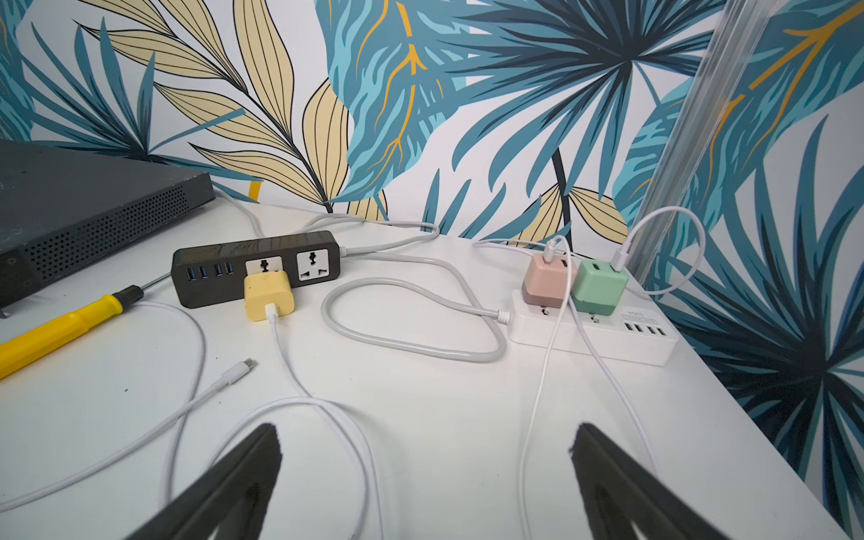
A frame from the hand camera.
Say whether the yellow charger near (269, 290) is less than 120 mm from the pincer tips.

No.

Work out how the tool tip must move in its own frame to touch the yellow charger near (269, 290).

157 mm left; 66 mm down; 194 mm forward.

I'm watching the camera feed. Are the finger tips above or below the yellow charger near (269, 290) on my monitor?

Below.

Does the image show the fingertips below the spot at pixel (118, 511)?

No.

